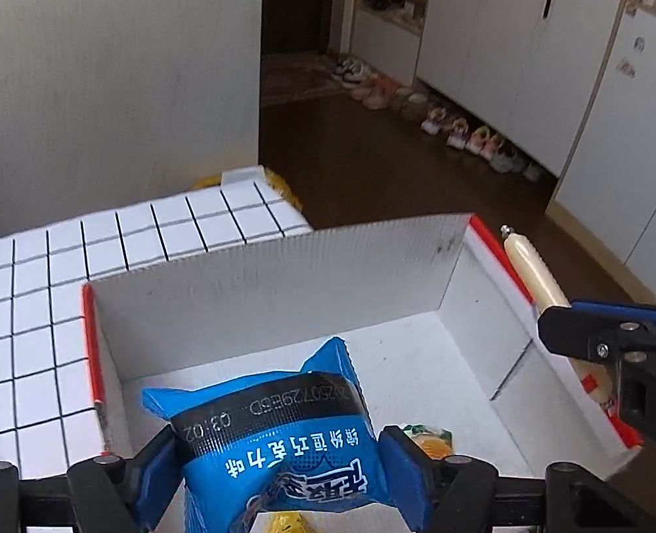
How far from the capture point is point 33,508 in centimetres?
7.4

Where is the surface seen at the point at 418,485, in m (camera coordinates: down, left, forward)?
(0.046, -0.020, 0.096)

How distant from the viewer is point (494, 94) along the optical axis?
1819mm

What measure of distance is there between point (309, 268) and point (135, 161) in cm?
90.6

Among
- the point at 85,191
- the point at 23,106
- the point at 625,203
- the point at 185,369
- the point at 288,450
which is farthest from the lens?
the point at 625,203

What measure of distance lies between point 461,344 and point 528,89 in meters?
1.622

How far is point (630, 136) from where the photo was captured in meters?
1.329

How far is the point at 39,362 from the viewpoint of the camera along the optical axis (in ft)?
1.015

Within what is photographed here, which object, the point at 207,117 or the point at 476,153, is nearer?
the point at 207,117

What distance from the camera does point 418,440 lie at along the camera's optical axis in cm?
27.1

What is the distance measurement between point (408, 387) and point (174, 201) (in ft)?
0.917

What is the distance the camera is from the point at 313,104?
7.319 feet

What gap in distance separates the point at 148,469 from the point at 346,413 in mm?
50

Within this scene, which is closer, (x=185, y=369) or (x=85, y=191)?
(x=185, y=369)

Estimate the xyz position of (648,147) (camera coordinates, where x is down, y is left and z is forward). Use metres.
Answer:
(-0.398, -1.012, 1.278)

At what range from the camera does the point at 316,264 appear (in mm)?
306

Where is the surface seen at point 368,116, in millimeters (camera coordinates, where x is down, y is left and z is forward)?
(-693, -195, 2196)

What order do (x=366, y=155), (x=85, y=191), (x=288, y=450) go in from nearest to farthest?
(x=288, y=450), (x=85, y=191), (x=366, y=155)

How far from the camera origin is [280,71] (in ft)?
7.986

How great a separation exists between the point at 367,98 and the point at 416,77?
0.259 m

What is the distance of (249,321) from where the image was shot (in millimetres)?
315

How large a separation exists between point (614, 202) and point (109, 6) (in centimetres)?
155.9

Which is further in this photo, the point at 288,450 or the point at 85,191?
the point at 85,191
